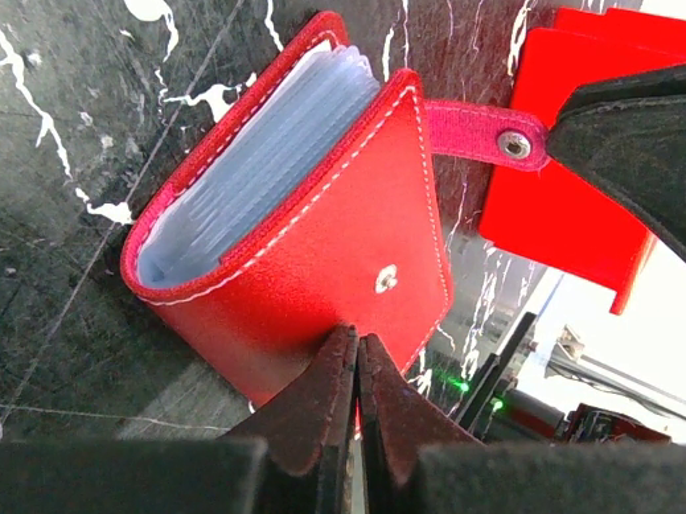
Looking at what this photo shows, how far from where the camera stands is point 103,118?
3.88 inches

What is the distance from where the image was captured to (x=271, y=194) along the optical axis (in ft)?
0.376

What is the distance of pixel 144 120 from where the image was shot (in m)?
0.106

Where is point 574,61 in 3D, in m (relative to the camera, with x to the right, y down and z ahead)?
(0.099, -0.083, 0.242)

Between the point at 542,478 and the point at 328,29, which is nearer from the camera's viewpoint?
the point at 542,478

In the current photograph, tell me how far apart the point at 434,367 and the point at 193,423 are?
19.9 centimetres

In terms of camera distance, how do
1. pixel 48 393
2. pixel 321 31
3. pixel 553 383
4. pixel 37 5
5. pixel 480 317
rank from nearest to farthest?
1. pixel 37 5
2. pixel 48 393
3. pixel 321 31
4. pixel 480 317
5. pixel 553 383

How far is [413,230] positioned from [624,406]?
29.36 inches

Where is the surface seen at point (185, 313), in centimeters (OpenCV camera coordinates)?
(-2.9, 1.1, 10.6)

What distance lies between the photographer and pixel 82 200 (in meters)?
0.101

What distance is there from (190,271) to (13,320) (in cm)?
3.0

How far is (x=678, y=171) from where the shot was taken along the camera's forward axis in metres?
0.134

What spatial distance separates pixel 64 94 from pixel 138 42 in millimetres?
16

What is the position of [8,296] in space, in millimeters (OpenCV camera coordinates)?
(-55, 7, 96)

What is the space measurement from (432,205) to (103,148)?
0.277 ft

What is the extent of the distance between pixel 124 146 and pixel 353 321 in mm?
71

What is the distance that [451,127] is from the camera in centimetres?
16.3

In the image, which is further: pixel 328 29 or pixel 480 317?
pixel 480 317

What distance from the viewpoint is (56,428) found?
11.4cm

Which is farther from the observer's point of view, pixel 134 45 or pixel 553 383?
pixel 553 383

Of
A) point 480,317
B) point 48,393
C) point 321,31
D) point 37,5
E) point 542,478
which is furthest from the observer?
point 480,317

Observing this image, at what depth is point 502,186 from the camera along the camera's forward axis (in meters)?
0.278

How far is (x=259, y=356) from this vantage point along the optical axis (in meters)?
0.126
